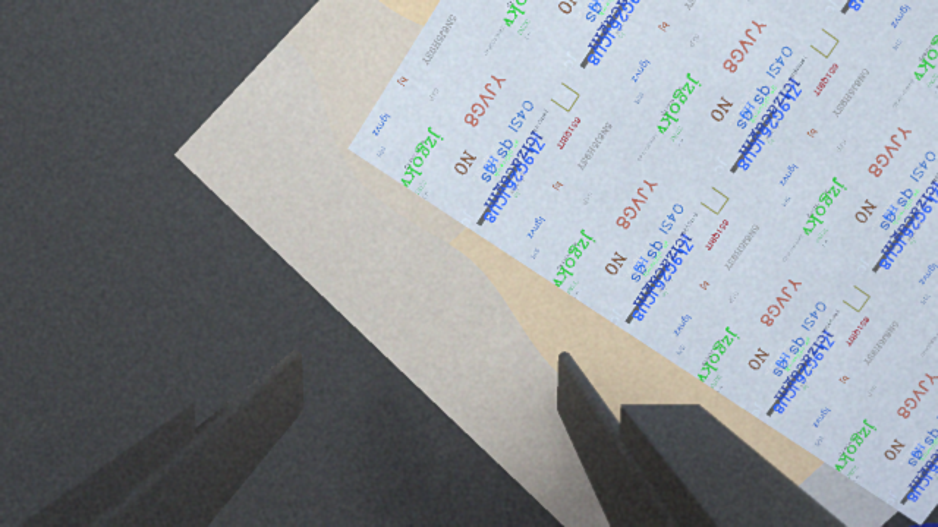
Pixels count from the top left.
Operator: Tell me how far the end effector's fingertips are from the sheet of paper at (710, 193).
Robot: Right now, the sheet of paper is 0.138 meters from the gripper tips.
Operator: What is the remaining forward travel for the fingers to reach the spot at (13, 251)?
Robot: The gripper's remaining advance to be level with the spot at (13, 251) is 0.061 meters.
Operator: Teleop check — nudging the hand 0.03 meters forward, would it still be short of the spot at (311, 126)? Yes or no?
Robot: Yes
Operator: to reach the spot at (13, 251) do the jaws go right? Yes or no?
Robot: No
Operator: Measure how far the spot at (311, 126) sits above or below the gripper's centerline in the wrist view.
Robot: To bring the jaws onto the spot at (311, 126) vertically in the wrist view, the gripper should travel 0.081 meters up.
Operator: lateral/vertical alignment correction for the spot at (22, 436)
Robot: The sideways and vertical offset from the gripper's axis to the spot at (22, 436) is 0.178 meters to the left and 0.047 meters down.
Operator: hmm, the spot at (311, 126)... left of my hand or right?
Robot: Measured against the claw, the spot at (311, 126) lies left.
